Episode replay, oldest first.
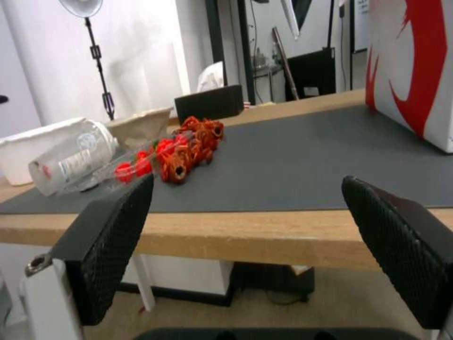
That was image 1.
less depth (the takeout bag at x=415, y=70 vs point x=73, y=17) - The takeout bag at x=415, y=70.
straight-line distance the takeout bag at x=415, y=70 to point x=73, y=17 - 49 inches.
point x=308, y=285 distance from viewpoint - 44 inches.
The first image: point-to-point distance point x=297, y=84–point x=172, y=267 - 85 inches.
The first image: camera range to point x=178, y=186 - 14 inches.
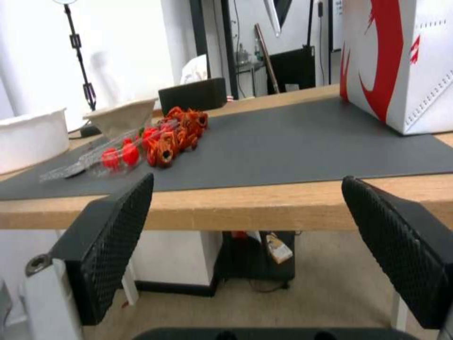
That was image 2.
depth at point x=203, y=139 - 18 inches.
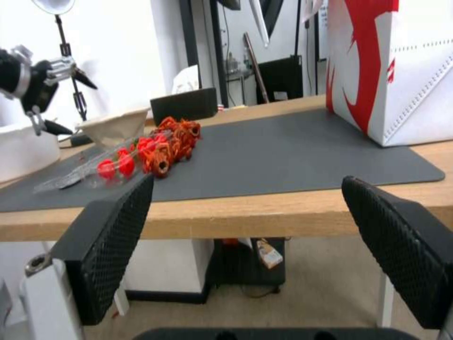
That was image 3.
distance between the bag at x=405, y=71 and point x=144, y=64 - 34 inches.
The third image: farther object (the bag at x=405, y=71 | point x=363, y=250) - Point x=363, y=250.
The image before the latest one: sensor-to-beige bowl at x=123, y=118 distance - 24 inches.
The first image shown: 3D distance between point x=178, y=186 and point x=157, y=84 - 26 inches.
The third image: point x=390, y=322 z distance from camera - 37 inches.
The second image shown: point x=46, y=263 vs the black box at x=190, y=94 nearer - Point x=46, y=263.
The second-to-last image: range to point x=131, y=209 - 4 inches.
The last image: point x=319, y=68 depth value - 99 inches.
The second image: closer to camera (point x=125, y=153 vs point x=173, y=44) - Point x=125, y=153.
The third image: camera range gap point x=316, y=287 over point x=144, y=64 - 10 inches.
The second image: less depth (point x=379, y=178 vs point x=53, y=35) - Point x=379, y=178.
